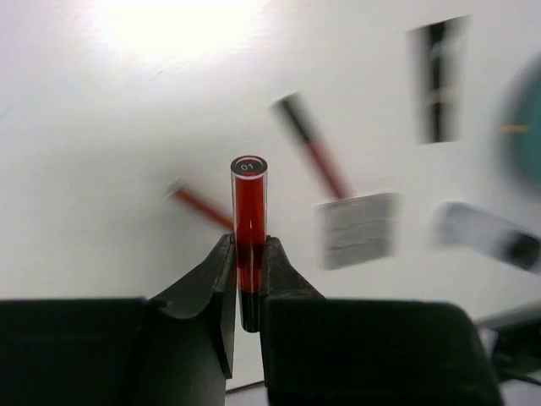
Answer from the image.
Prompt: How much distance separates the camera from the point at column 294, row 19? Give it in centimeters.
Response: about 24.3 cm

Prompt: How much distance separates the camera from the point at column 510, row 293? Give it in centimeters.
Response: about 41.6 cm

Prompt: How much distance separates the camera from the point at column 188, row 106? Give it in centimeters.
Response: about 24.4 cm

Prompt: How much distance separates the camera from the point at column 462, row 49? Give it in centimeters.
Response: about 28.7 cm

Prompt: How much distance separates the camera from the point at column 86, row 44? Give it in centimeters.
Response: about 21.5 cm

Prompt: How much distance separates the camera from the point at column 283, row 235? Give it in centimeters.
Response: about 30.1 cm

